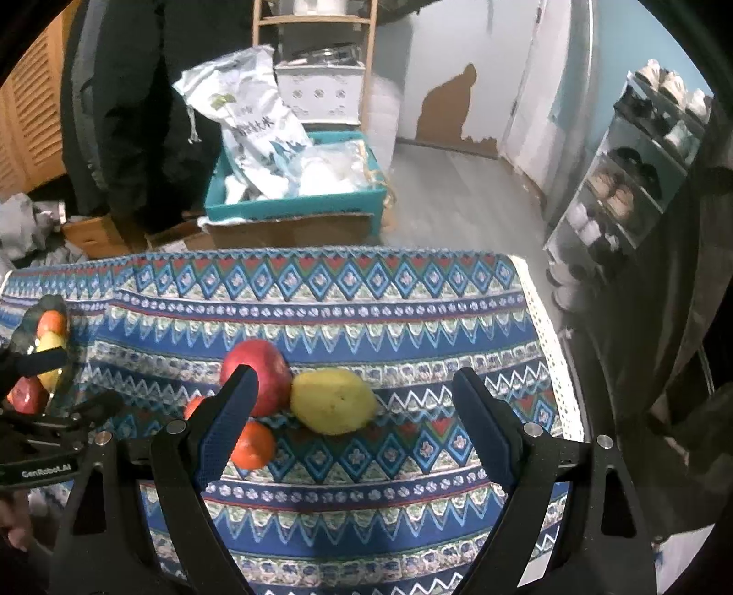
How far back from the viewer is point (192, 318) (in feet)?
1.011

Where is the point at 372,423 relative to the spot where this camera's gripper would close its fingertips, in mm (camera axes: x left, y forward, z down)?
(-17, 138, 93)

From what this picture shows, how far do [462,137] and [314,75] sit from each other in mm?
1256

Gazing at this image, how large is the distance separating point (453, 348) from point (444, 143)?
5.206ft

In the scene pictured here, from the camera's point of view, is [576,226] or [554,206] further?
[554,206]

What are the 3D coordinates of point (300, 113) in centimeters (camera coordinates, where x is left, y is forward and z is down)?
(13.9, 61.3, -47.2)

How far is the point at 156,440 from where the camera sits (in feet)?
0.196

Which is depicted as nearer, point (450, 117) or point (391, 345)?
point (391, 345)

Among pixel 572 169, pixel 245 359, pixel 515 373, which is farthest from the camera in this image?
pixel 572 169

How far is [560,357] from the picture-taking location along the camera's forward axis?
11.25 inches

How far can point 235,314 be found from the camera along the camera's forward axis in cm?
32.1

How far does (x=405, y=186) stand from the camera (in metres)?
1.201

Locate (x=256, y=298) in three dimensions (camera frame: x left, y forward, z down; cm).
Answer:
(12.1, 33.3, 0.3)

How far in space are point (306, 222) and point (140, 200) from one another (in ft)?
1.398

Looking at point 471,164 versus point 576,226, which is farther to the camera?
point 471,164

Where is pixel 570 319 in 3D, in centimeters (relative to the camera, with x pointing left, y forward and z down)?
(-79.8, 82.2, 8.5)

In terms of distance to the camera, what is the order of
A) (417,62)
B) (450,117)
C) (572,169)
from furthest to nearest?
1. (450,117)
2. (417,62)
3. (572,169)

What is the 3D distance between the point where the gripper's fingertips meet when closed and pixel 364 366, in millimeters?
180

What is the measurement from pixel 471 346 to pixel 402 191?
39.65 inches

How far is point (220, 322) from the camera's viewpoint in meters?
0.313

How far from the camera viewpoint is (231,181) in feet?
1.805

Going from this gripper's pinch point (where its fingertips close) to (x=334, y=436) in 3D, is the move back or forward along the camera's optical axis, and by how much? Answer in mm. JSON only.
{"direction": "forward", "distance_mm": 128}

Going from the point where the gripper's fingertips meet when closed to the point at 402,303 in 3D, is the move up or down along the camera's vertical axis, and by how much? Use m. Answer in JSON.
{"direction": "up", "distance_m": 0.028}

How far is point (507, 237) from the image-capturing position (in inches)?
41.36

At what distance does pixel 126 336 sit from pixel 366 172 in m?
0.461

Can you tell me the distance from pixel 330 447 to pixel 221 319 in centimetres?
19.4

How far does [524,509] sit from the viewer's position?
1.63 inches
